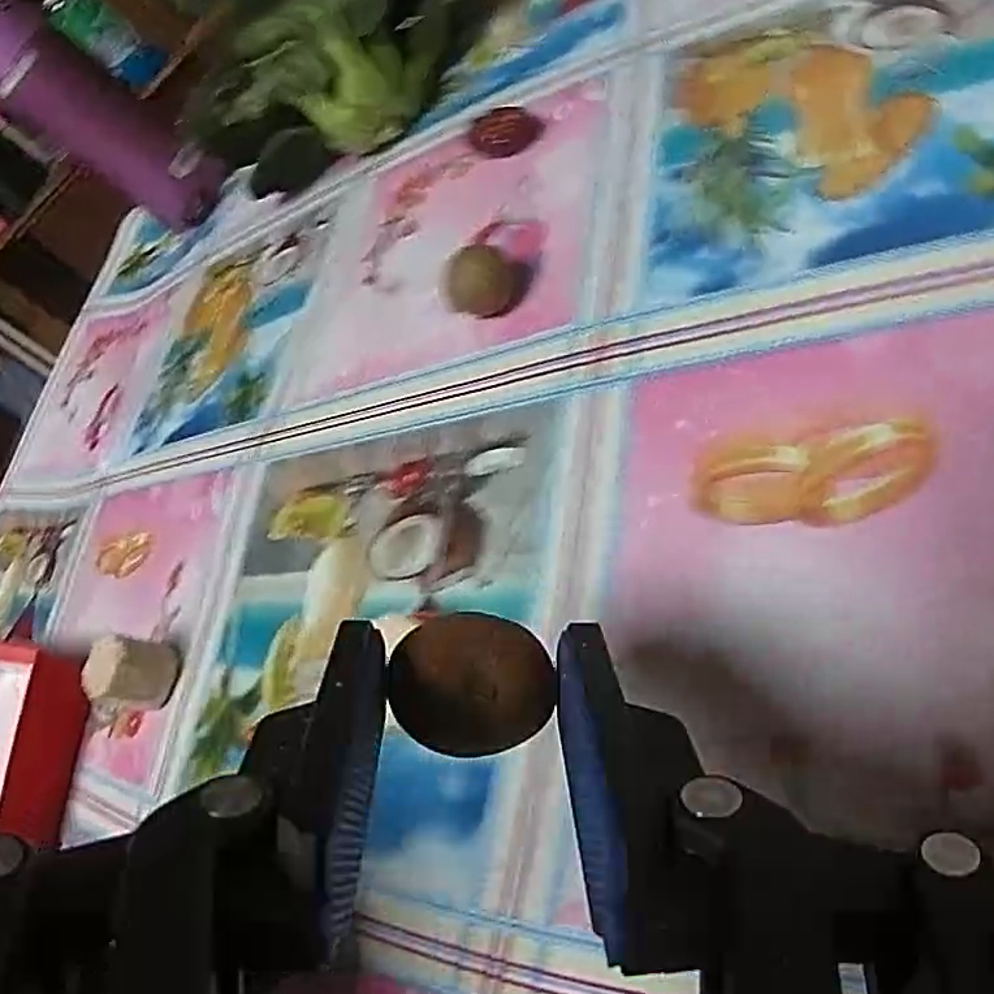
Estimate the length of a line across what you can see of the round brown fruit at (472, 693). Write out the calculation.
Physical size ≈ 2.3 cm
Edge pixels: (472, 613), (472, 759)
Size in the image = 759 - 613 = 146 px
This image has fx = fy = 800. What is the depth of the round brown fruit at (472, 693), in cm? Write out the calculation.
Distance from the camera = focal length · physical size / size in the image = 800 · 2.3 / 146 = 12.6 cm
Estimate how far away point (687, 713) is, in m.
0.143
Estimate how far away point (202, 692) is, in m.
0.242
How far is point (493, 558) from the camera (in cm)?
19.3
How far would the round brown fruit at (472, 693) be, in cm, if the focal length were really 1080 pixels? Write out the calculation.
Distance from the camera = focal length · physical size / size in the image = 1080 · 2.3 / 146 = 17.0 cm
